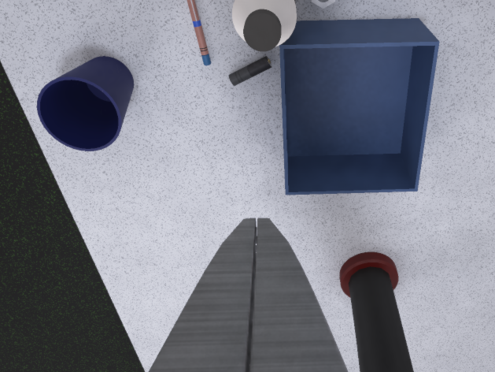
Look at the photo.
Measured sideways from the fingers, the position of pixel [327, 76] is 6 centimetres to the right.
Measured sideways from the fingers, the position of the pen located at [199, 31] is 8 centimetres to the left.
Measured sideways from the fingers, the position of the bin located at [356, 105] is 10 centimetres to the right.
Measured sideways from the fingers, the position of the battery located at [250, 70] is 3 centimetres to the left.
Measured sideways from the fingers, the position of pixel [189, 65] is 10 centimetres to the left.
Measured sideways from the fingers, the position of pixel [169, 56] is 12 centimetres to the left.
